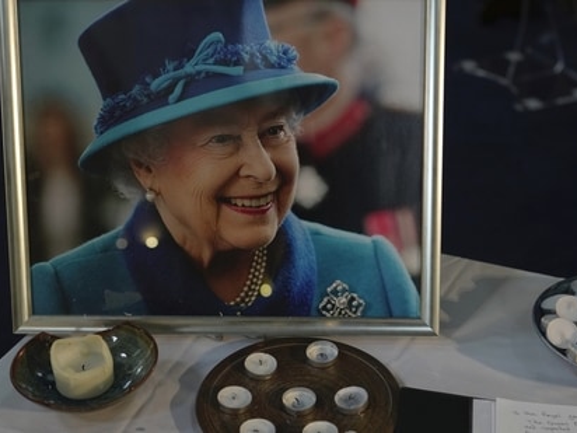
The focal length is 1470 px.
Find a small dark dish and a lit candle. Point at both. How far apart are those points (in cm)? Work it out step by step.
Small dark dish: at (125, 369), depth ≈ 169.1 cm
Lit candle: at (81, 366), depth ≈ 166.1 cm
Offset in the image plane ≈ 4.5 cm
Depth offset = 169.1 − 166.1 = 3.0 cm
Total distance = √(offset in the image plane² + depth offset²) = √(4.5² + 3.0²) = 5.4 cm
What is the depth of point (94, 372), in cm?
164.3
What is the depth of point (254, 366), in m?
1.684
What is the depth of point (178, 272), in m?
1.766
